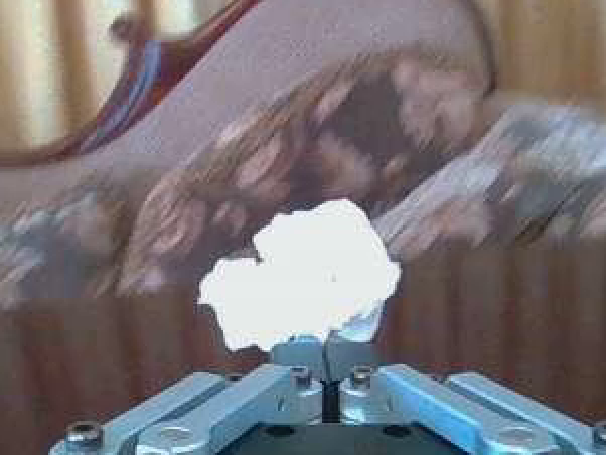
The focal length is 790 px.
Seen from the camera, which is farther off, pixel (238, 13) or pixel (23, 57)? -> pixel (23, 57)
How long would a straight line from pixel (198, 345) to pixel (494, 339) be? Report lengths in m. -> 0.18
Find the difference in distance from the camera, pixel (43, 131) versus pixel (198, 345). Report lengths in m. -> 1.72
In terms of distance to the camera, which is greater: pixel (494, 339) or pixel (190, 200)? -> pixel (190, 200)
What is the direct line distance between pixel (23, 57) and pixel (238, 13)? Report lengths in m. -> 0.79
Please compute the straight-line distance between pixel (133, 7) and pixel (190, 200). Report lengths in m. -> 0.89
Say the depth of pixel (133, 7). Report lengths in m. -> 2.13
